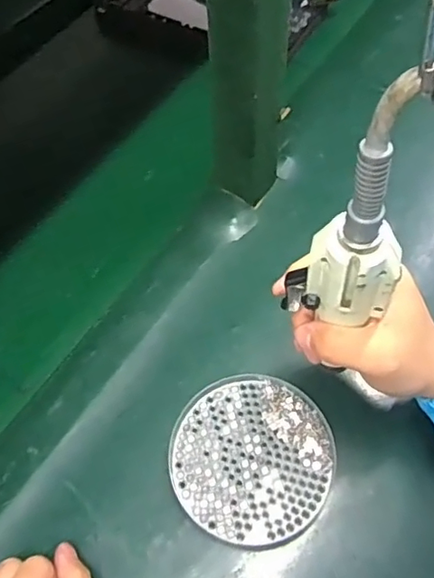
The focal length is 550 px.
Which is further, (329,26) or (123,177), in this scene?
(329,26)

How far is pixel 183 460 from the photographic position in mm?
393

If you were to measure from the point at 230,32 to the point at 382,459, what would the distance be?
30.9 centimetres

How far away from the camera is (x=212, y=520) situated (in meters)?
0.373

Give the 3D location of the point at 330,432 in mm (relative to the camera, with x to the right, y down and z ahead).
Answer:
(80, 101, 393)

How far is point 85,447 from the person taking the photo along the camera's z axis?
0.411 meters

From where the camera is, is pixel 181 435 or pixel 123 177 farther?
pixel 123 177

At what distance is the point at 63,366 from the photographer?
1.440 ft

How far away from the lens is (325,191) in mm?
516

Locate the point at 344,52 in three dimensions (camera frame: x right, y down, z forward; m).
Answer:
(0.147, -0.273, 0.627)

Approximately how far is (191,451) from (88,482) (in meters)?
0.077

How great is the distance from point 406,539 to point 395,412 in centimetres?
8.3

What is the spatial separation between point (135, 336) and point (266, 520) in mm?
170

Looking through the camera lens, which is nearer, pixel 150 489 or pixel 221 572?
pixel 221 572

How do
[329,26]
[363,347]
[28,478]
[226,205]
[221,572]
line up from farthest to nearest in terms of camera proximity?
[329,26]
[226,205]
[28,478]
[221,572]
[363,347]

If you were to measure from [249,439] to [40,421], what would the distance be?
157mm

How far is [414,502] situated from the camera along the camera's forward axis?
0.381 meters

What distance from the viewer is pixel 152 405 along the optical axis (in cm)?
42.6

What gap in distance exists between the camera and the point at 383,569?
366mm

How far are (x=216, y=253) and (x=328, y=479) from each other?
8.37 inches

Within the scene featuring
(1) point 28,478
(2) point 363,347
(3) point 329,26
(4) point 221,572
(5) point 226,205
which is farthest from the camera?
(3) point 329,26

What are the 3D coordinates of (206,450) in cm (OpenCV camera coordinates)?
(-0.7, 11.4, 39.7)

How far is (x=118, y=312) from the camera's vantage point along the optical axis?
45.4 centimetres
